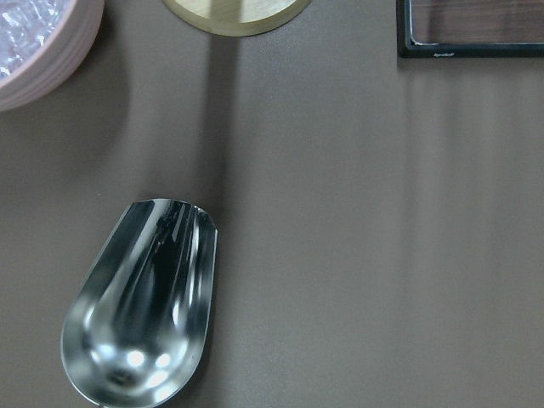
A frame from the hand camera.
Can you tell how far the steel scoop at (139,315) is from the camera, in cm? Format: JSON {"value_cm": 28.7}
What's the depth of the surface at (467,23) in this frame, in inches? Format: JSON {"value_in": 12.4}
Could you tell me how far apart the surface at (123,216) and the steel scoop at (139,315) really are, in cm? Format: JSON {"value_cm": 7.4}
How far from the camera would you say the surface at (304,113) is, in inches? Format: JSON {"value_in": 12.5}
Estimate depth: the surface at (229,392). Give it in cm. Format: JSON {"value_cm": 31.0}
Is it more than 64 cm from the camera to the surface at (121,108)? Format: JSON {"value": false}
